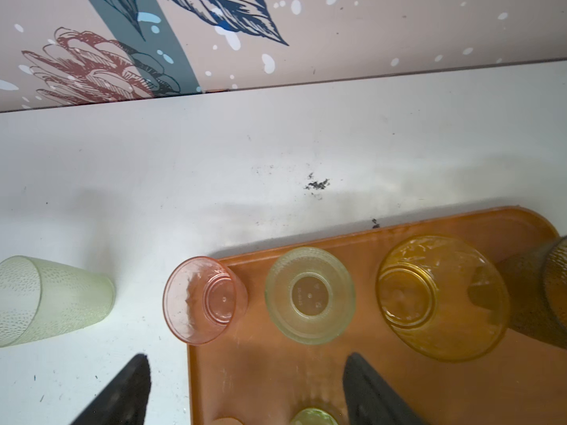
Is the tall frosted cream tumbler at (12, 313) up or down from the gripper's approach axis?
Down.
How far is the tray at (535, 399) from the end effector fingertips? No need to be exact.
12 in.
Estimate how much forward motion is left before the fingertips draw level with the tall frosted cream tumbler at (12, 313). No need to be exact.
6 in.
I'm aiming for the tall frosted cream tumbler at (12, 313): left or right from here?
Left.
